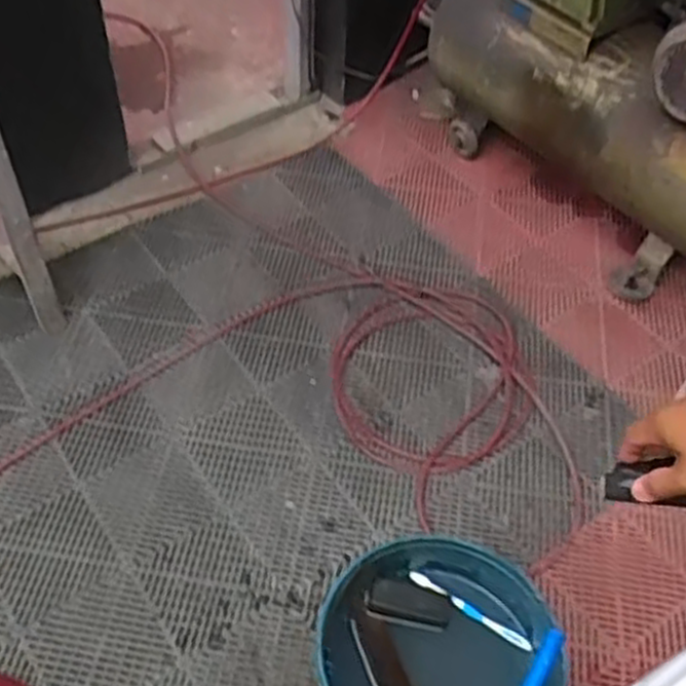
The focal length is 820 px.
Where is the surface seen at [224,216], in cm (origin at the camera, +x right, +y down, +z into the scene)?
(-30.6, -32.6, 210.5)

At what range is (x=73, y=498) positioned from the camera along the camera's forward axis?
1518 millimetres

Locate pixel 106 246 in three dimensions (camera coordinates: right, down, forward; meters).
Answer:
(-0.589, -0.238, 2.027)

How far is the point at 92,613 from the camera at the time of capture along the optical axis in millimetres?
1373

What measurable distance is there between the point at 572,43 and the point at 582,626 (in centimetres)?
125.2

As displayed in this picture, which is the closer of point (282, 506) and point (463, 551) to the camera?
point (463, 551)

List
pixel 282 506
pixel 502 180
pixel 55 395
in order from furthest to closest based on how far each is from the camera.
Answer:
pixel 502 180 → pixel 55 395 → pixel 282 506

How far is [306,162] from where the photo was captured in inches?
88.91

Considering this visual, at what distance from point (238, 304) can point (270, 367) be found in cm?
21.7

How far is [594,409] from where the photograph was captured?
1673 millimetres

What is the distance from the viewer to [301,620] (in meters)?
1.372

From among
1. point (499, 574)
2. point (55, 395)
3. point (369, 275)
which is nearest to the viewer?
point (499, 574)

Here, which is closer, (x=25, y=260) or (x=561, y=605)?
(x=561, y=605)

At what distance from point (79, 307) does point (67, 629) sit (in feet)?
2.536

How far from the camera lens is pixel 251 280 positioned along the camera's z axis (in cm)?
192.8

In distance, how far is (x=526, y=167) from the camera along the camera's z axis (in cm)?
220.7

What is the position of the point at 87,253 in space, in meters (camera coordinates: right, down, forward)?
(-0.620, -0.218, 1.979)

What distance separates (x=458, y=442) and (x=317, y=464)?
28.2cm

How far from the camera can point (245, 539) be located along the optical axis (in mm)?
1473

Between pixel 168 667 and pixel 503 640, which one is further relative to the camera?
pixel 168 667

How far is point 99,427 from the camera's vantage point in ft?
5.368

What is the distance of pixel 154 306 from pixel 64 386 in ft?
0.942

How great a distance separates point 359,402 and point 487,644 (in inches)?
25.76
